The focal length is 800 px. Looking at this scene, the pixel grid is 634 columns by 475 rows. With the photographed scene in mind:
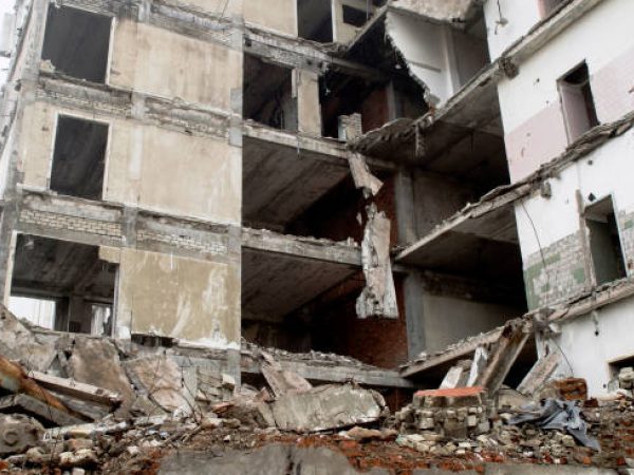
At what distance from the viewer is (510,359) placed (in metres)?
14.0

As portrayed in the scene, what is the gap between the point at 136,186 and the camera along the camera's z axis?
56.2ft

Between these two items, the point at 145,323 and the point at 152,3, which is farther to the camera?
the point at 152,3

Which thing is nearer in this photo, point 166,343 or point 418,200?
point 166,343

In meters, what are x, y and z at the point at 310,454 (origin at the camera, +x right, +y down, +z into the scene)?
(-0.07, 2.07, 7.57)

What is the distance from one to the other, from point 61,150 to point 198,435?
12.9 metres

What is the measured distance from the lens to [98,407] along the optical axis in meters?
10.3

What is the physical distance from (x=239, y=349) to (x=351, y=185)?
263 inches

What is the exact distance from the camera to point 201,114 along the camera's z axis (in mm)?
18674

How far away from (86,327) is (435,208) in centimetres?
938

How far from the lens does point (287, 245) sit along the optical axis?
736 inches

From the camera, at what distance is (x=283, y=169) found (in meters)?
20.7

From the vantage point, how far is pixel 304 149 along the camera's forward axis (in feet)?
65.0

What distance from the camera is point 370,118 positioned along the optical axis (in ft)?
72.5

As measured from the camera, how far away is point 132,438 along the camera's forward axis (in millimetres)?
8151

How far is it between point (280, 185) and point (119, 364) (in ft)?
30.0

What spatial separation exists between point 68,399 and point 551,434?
235 inches

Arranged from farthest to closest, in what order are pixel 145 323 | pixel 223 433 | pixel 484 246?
pixel 484 246 → pixel 145 323 → pixel 223 433

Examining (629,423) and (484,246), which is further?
(484,246)

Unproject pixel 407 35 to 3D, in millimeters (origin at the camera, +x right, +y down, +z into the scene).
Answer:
(2194, -4923, 19459)

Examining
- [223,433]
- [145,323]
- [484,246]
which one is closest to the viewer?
[223,433]

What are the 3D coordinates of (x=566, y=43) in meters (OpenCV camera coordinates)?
(4.69, -3.65, 15.15)

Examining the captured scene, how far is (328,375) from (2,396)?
877 cm
